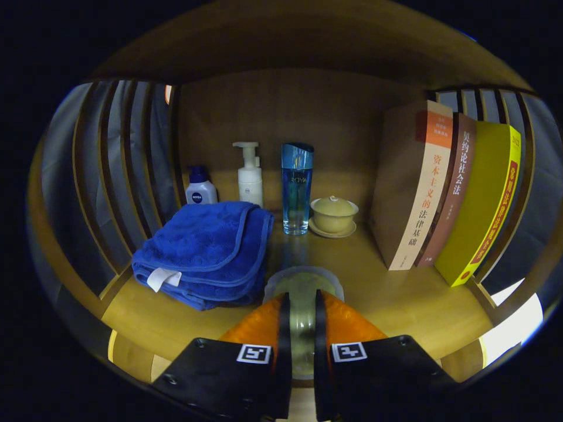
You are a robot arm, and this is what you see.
**Locate a saucer with one point.**
(333, 235)

**Can you measure the spot at (316, 144) to the small blue-capped lotion bottle seen at (201, 187) in cm? A rough figure will do. Don't use digits.**
Twenty-four centimetres

**If I'm looking through this camera, how far away is the spot at (292, 217) in cm? A rough figure will do. Don't use digits.**
Thirty-five centimetres

**Give me the direct distance from the spot at (316, 168) to the tall blue bottle seen at (297, 187). In cm, please. A rough figure will do. Don't use digits.**
Eight centimetres

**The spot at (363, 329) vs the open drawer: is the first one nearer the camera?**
No open drawer in this image

**Which is nearer to the camera, would you say: the spot at (231, 279) or the spot at (386, 104)?**
The spot at (231, 279)

